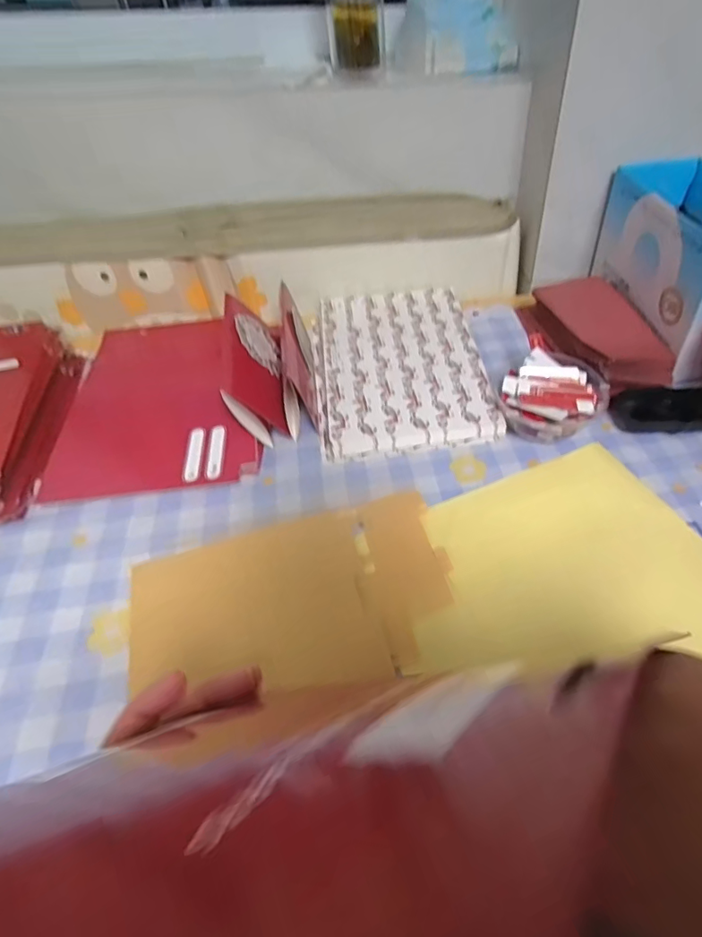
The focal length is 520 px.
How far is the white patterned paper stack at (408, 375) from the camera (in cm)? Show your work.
Edges: (319, 420), (497, 397)
True size: about 20.4 cm
Size in the image = sqrt((497 - 319)^2 + (420 - 397)^2) = 179 px
Depth = focal length * true size / size in the image = 520 * 20.4 / 179 = 59.3 cm
